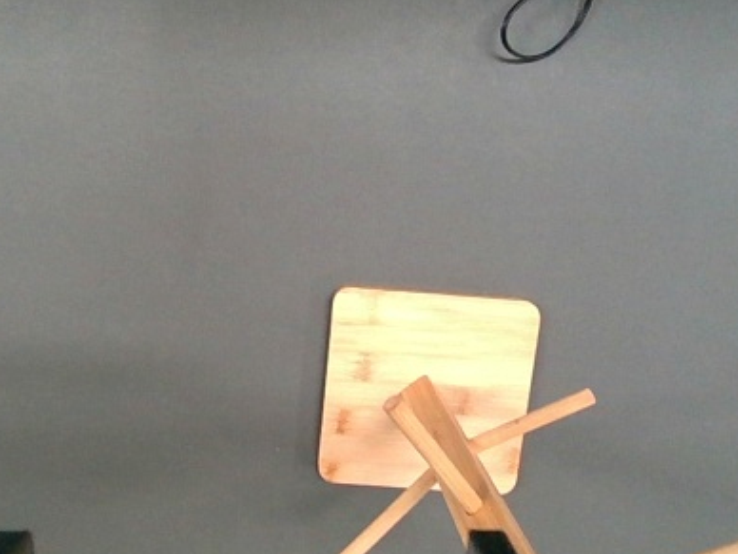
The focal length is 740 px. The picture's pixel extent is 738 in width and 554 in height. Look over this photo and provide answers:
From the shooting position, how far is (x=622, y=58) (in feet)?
1.86

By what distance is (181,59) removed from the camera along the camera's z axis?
1.753ft

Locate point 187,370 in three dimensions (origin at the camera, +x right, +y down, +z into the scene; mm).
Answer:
(-145, 74, 572)

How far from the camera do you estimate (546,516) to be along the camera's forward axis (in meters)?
0.62

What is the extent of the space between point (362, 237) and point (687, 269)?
0.833 feet

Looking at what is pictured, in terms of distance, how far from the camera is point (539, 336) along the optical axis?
1.956 feet

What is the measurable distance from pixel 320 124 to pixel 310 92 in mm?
25

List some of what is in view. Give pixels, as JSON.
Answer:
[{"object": "rack", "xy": [463, 455]}]

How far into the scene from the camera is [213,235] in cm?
55.7

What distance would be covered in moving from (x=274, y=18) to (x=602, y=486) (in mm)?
452

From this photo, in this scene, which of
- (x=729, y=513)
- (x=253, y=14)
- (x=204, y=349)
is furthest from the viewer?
(x=729, y=513)

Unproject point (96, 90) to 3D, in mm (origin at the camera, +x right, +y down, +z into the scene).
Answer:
(-203, -139, 531)

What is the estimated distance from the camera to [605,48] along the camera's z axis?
565mm

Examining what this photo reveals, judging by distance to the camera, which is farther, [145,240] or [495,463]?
[495,463]

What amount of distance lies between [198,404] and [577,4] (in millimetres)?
415

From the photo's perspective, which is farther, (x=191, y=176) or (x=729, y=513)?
(x=729, y=513)

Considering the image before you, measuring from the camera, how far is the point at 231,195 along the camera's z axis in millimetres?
554

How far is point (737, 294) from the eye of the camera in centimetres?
60.7
